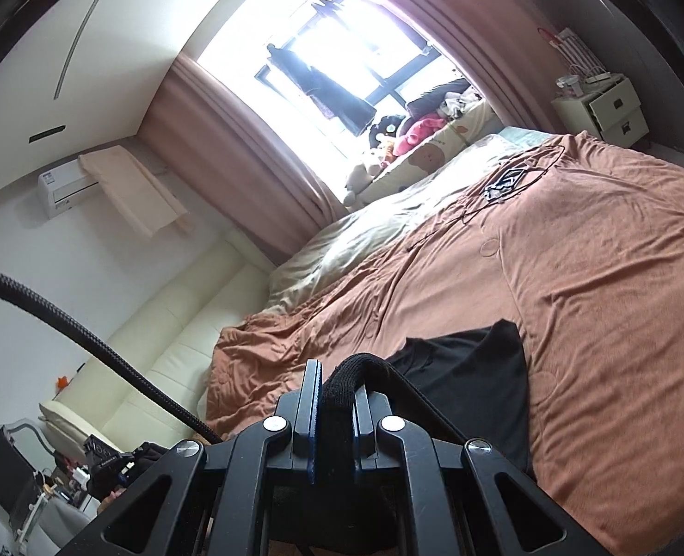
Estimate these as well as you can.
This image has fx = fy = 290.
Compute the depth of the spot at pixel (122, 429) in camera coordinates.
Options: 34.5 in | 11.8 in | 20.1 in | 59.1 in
34.5 in
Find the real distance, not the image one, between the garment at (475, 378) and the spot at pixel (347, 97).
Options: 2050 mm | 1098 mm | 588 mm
2050 mm
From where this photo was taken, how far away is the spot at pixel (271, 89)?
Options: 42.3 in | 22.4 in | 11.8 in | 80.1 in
80.1 in
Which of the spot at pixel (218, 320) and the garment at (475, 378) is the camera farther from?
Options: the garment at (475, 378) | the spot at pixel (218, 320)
the spot at pixel (218, 320)
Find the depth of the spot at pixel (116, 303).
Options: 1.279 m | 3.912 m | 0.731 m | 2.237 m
1.279 m
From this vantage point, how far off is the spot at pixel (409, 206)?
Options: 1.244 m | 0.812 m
1.244 m
